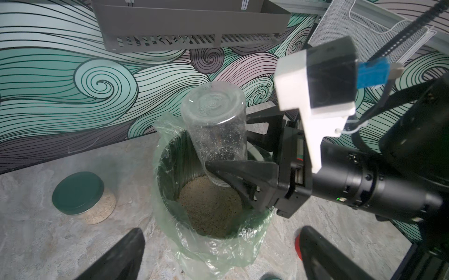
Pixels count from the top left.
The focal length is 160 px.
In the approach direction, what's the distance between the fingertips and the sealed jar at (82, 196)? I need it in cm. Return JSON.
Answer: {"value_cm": 18}
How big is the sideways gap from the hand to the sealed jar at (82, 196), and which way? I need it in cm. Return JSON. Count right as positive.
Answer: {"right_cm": -29}
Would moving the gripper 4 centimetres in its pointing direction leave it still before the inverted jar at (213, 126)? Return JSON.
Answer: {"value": true}
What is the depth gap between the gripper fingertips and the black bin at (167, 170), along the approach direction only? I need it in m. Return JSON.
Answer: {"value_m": 0.16}
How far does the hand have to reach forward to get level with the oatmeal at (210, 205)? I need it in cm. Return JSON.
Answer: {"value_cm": 24}
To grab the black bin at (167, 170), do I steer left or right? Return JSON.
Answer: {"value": "left"}
